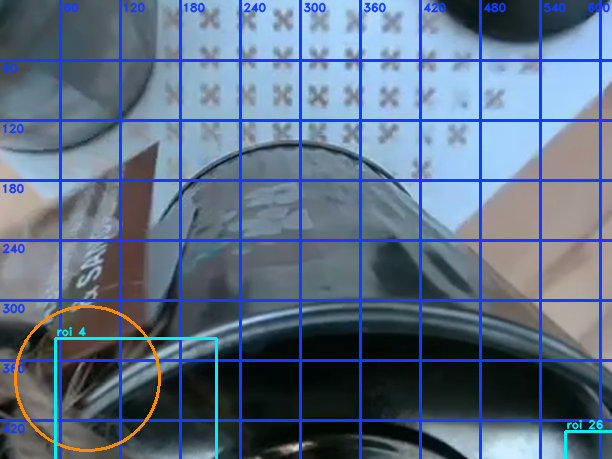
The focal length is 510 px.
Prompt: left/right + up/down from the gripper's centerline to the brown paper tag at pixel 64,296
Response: Adjust 36 millimetres to the left and 28 millimetres up.

